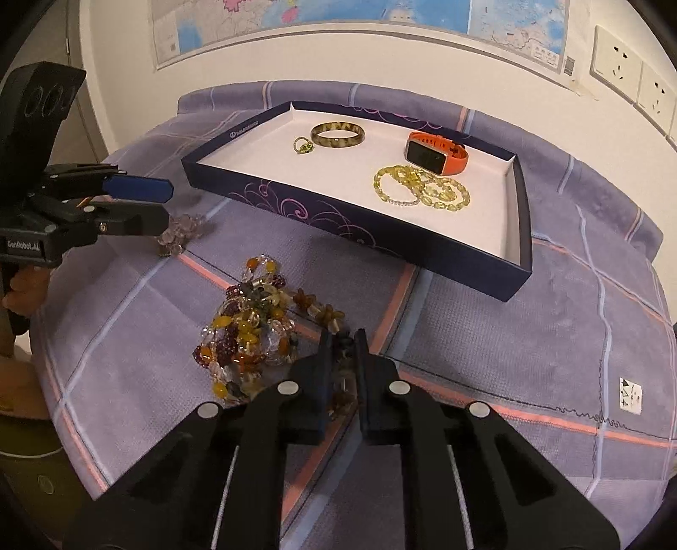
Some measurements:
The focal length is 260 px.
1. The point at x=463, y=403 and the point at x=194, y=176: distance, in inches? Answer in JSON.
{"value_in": 10.7}
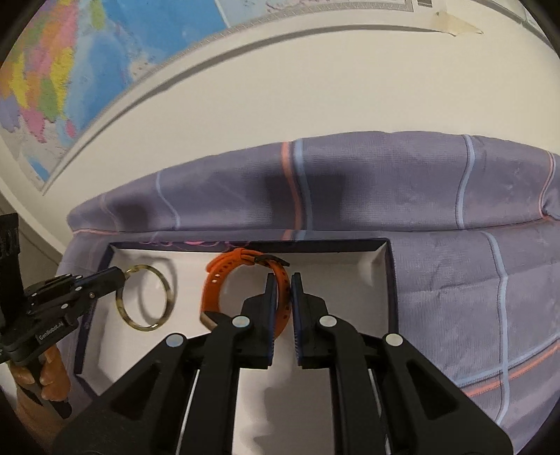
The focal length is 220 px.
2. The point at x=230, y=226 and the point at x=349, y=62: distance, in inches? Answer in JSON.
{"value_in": 8.0}
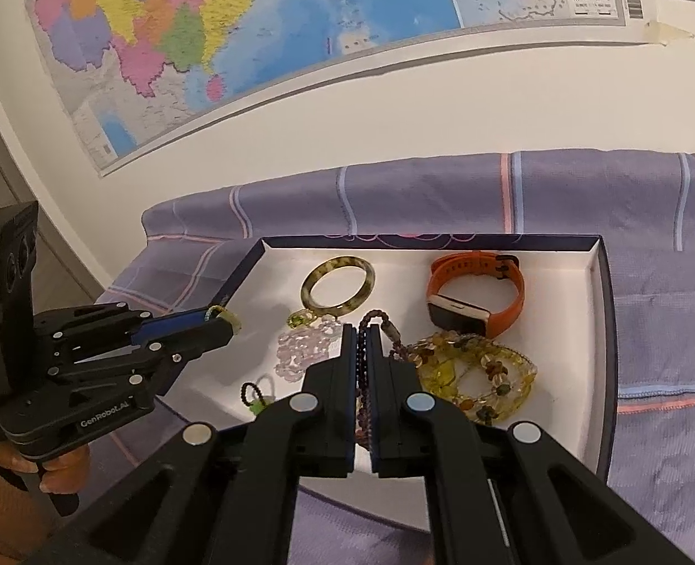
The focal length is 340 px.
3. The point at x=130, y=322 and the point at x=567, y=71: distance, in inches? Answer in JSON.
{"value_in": 14.1}
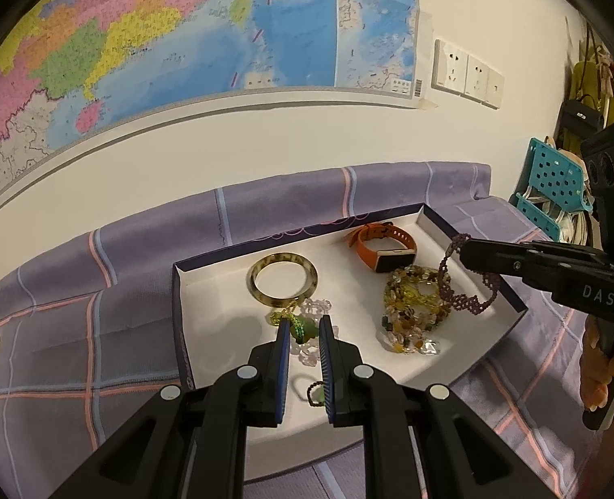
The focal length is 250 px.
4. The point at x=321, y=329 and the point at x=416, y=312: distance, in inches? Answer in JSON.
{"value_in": 5.1}
